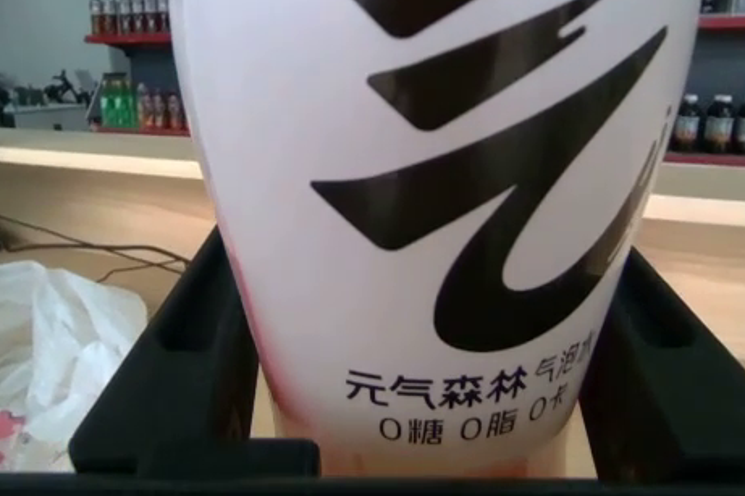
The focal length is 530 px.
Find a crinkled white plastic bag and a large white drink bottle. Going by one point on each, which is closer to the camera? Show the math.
Crinkled white plastic bag: pixel (54, 325), depth ≈ 44.0 cm
Large white drink bottle: pixel (433, 63), depth ≈ 5.2 cm
Compare the depths: 5.2 < 44.0
Answer: large white drink bottle
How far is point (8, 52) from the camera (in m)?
3.094
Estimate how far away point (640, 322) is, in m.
0.089
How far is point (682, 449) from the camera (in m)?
0.064
